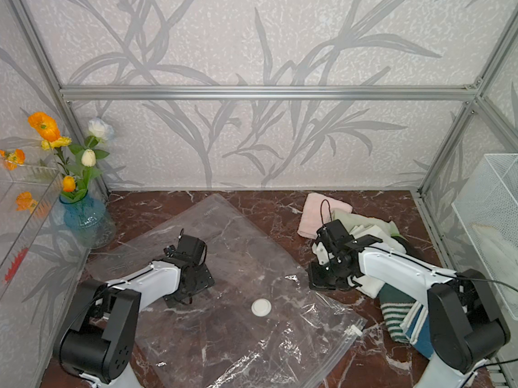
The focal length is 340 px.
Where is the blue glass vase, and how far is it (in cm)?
(86, 219), 98.8 cm
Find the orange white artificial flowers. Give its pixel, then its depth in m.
(79, 160), 0.911 m
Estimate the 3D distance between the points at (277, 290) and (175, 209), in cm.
47.3
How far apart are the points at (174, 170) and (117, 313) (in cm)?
79.6
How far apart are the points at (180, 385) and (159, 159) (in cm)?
72.8
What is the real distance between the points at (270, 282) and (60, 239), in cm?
64.2
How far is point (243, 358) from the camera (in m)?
0.84
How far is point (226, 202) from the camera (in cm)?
119.6
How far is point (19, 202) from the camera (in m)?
0.77
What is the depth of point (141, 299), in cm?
50.9
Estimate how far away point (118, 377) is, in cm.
49.0
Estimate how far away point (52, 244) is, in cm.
96.6
